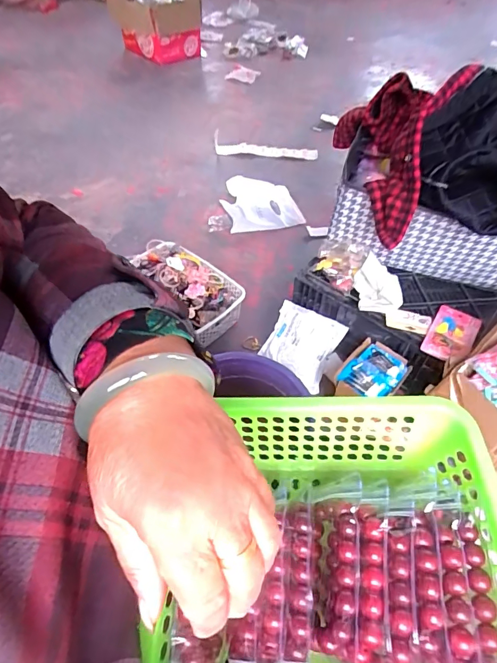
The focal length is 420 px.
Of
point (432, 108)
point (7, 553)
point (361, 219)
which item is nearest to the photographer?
point (7, 553)

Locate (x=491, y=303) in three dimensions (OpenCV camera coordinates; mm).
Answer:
(509, -60, 870)

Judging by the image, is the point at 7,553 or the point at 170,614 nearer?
the point at 7,553

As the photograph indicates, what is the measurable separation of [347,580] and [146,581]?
5.56 inches

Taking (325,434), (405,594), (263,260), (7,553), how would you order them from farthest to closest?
(263,260)
(325,434)
(405,594)
(7,553)

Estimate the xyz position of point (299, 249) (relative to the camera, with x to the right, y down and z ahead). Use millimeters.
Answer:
(154, -248, 1261)

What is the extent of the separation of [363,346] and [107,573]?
2.457 feet

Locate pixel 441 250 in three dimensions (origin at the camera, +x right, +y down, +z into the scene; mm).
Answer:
(380, -159, 820)

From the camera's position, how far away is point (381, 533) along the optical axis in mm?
282

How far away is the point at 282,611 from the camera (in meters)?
0.260

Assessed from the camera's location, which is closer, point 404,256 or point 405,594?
point 405,594

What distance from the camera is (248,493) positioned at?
0.201 metres

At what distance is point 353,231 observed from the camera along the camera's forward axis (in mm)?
864

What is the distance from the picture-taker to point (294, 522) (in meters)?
0.289

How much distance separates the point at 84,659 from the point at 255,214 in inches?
48.86

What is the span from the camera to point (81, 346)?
222 millimetres

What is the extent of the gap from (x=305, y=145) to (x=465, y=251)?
1282 mm

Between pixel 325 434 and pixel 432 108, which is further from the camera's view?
pixel 432 108

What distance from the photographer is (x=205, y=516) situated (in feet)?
0.596

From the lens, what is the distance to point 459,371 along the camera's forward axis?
2.181ft

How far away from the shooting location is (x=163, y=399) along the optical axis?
206 millimetres

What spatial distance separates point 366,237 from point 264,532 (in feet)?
2.476

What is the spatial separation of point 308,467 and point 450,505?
0.393 ft
